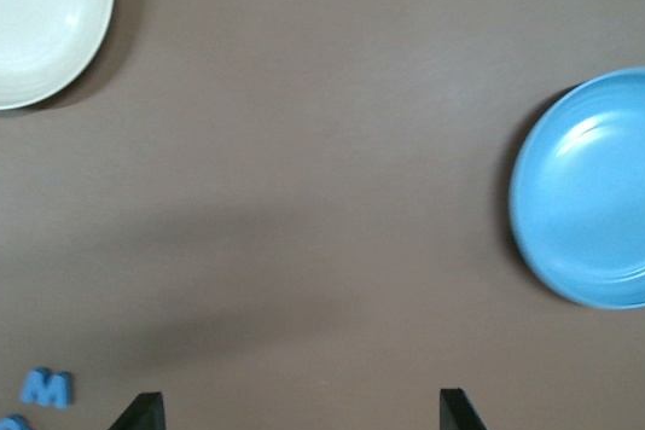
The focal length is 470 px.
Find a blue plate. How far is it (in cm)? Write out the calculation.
Pixel: (615, 187)
Endpoints: (614, 73), (614, 307)
Size in the image = 307 - 73 = 234 px
Real size ≈ 19.6 cm
Depth = focal length * real size / size in the image = 470 * 19.6 / 234 = 39.4 cm
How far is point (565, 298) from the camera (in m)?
0.420
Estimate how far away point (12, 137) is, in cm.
38.5
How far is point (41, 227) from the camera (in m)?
0.396
